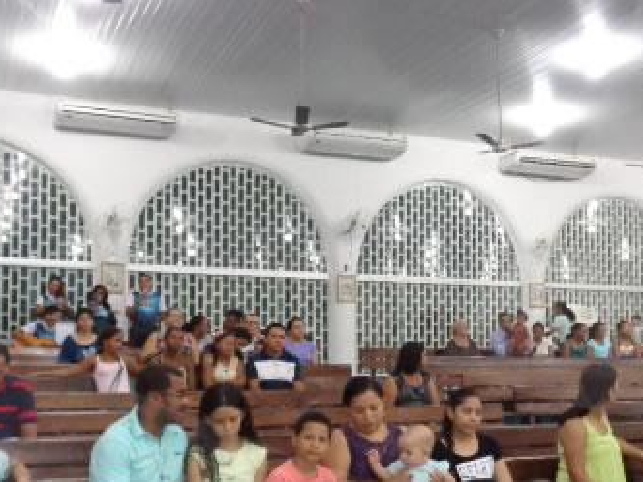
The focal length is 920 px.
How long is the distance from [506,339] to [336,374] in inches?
146

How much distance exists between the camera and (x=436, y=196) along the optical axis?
36.3 feet

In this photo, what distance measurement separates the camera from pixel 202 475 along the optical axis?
265 centimetres

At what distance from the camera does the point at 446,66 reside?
8.36 metres

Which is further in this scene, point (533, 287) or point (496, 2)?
point (533, 287)

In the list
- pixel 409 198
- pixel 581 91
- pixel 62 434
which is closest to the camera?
pixel 62 434

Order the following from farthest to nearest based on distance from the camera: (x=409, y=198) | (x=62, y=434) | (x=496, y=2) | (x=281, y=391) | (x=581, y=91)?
(x=409, y=198) → (x=581, y=91) → (x=496, y=2) → (x=281, y=391) → (x=62, y=434)

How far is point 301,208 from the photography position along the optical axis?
10423 millimetres

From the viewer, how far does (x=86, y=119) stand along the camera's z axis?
904 cm

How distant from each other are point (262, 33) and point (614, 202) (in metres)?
6.53

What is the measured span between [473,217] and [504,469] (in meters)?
8.66

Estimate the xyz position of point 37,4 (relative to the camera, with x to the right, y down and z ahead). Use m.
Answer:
(-2.09, -1.74, 6.97)

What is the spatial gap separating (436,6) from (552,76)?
212cm

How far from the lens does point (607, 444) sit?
302cm

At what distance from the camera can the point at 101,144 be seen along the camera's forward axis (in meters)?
9.42

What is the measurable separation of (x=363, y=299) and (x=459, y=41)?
371cm

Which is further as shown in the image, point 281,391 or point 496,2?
point 496,2

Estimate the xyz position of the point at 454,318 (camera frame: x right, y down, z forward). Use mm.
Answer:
(1611, 942, 11073)

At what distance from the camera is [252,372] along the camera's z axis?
5.19m

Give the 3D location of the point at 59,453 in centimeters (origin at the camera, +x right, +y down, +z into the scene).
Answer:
(-91, 73, 314)

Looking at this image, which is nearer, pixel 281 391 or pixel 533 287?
pixel 281 391

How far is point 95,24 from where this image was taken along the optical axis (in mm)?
7394

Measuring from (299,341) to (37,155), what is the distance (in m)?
3.65
